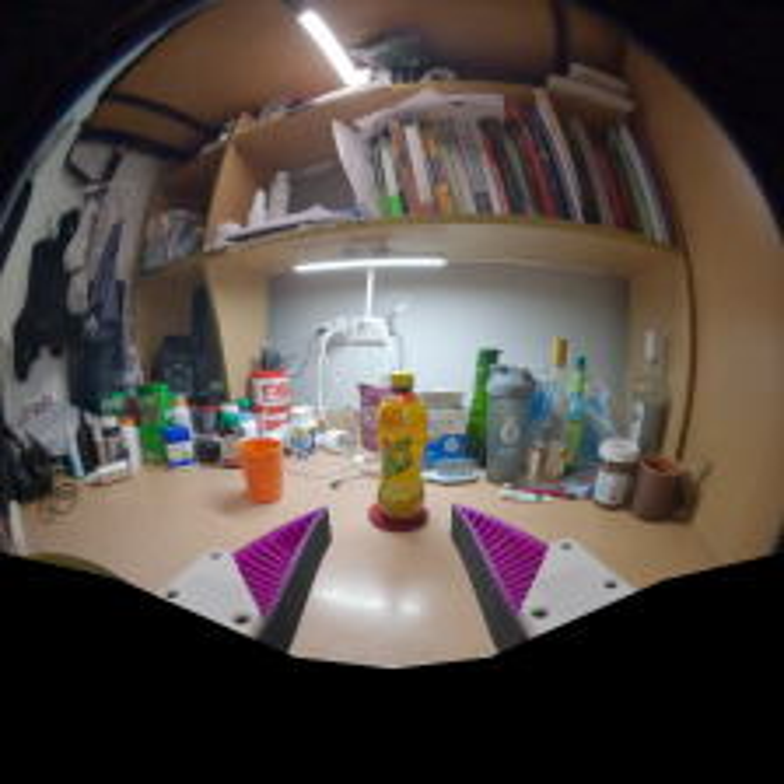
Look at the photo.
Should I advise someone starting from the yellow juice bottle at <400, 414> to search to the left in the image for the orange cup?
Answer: yes
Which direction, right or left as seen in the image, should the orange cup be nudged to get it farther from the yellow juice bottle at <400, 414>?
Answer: left
